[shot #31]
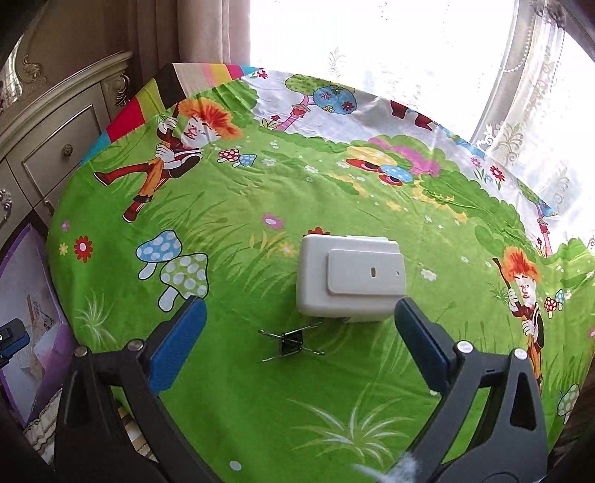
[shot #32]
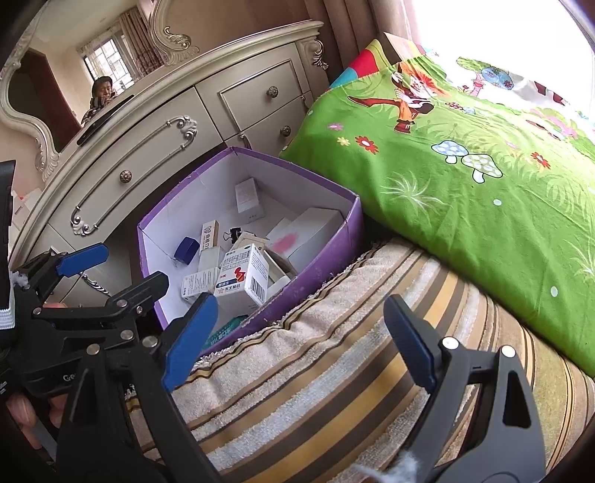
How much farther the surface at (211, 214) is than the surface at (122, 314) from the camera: 35.4 centimetres.
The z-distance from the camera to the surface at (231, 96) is 40.6 centimetres.
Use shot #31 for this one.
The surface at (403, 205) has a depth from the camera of 29.3 centimetres.
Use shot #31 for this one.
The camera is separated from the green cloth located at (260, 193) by 27.6 centimetres.
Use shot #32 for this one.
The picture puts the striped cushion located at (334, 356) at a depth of 10.3 centimetres.
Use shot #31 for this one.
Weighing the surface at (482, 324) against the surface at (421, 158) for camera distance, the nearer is the surface at (482, 324).
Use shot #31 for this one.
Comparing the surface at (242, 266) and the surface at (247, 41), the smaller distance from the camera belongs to the surface at (242, 266).
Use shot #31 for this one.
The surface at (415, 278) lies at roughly 21.8 centimetres from the camera.
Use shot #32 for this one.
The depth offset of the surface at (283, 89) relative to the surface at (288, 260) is 23.1 centimetres.
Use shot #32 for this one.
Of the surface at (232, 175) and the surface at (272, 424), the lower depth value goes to the surface at (272, 424).
